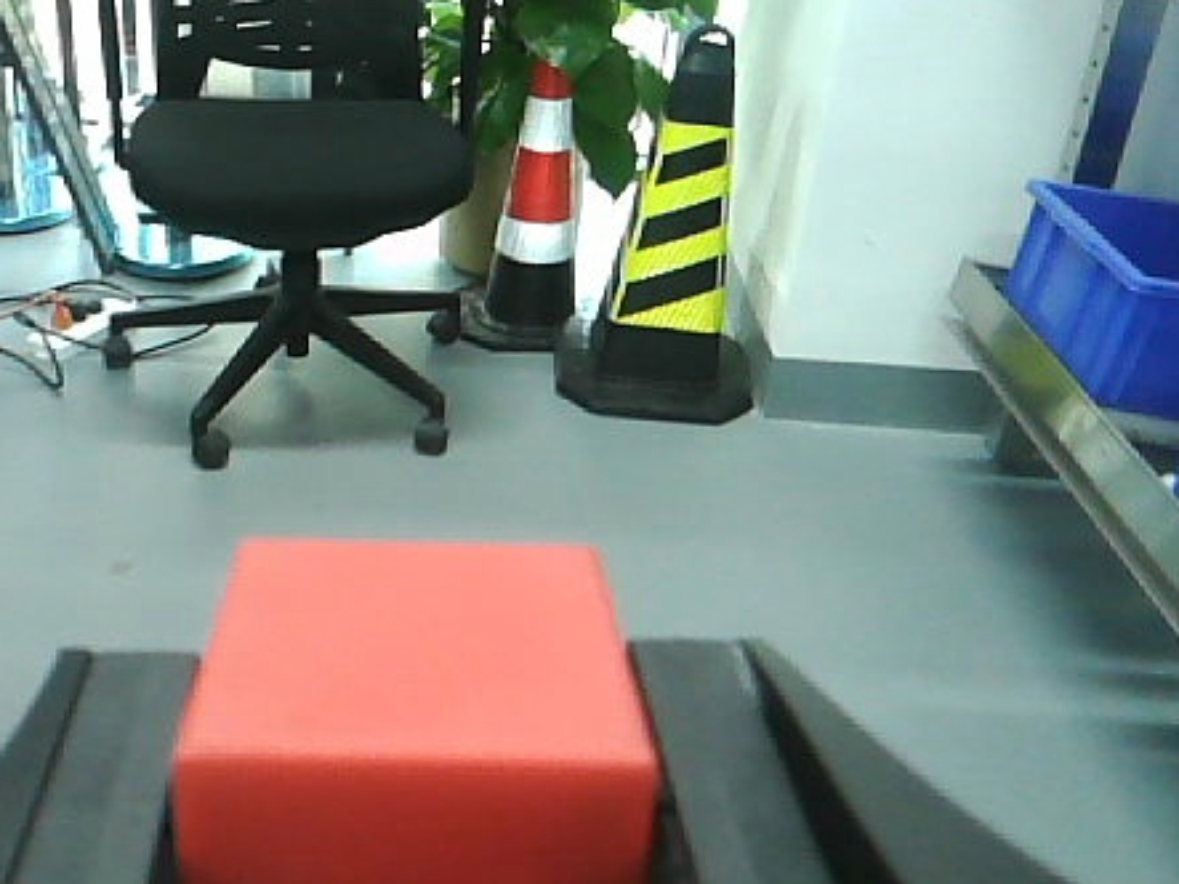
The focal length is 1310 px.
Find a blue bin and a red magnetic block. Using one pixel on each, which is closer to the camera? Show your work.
Blue bin: at (1132, 283), depth ~ 146.6 cm
Red magnetic block: at (416, 784), depth ~ 8.4 cm
Comparison: 8.4 < 146.6
Closer: red magnetic block
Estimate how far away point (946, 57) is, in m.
1.90
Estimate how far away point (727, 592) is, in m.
1.75
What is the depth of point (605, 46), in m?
2.17
